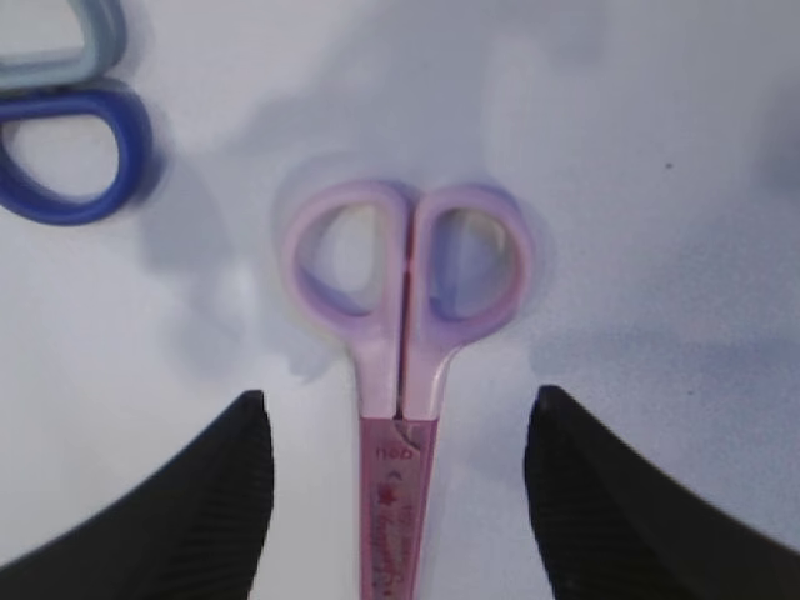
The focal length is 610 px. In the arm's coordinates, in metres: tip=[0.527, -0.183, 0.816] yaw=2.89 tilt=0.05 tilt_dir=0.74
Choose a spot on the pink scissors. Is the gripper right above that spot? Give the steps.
Pink scissors: pixel (403, 336)
Where the gripper would land: (398, 354)
Error right in the picture ≈ 0.001 m
Error up in the picture ≈ 0.003 m
Picture right, in the arm's axes = (cos(yaw), sin(yaw)) = (cos(2.89), sin(2.89)) = (-0.969, 0.249)
Picture up, in the arm's axes = (-sin(yaw), cos(yaw)) = (-0.249, -0.969)
Move = error right × picture right + error up × picture up = 0.001 × (-0.969, 0.249) + 0.003 × (-0.249, -0.969) = (-0.002, -0.003) m
New position = tip + move = (0.527, -0.183) + (-0.002, -0.003) = (0.525, -0.186) m
Distance to move = √((-0.002)² + (-0.003)²) = 0.004 m
Lined up (within 0.02 m)? 0.004 < 0.02, so yes
